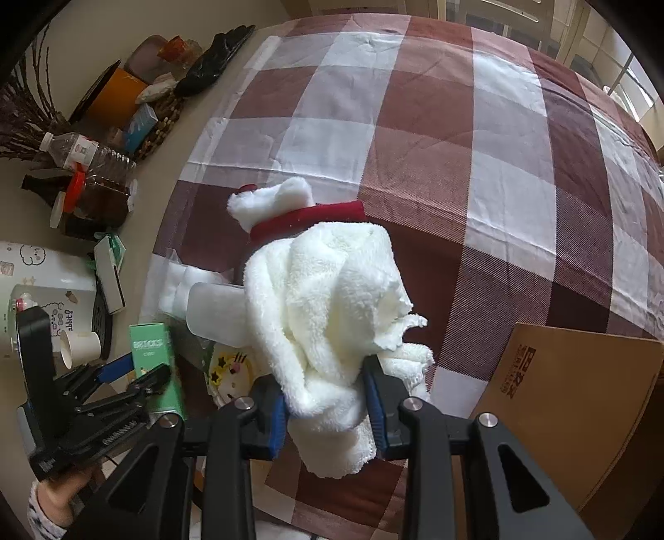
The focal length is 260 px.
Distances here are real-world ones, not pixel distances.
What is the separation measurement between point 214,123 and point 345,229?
357mm

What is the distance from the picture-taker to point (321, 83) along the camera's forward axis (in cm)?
25.4

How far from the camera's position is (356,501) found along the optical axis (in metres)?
0.207

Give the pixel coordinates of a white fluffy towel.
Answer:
(328,316)

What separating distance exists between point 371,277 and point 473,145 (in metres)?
0.224

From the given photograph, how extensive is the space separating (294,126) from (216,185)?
0.129 metres

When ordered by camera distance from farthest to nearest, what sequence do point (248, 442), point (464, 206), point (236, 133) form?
point (236, 133), point (464, 206), point (248, 442)

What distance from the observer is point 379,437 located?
7.1 cm

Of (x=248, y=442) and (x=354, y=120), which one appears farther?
(x=354, y=120)

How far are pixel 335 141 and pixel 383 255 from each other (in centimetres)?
19.9

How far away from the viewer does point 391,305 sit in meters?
0.105

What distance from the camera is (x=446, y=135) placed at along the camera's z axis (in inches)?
8.38

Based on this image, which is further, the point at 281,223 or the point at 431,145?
the point at 431,145

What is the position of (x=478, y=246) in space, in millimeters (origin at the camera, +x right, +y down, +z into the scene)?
(137, -36, 205)

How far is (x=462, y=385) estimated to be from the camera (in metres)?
0.201

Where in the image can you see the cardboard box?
(581, 399)

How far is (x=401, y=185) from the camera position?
9.00 inches

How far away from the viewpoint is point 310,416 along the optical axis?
90 millimetres

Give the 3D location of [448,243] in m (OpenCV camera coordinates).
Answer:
(0.108, -0.038, 0.213)
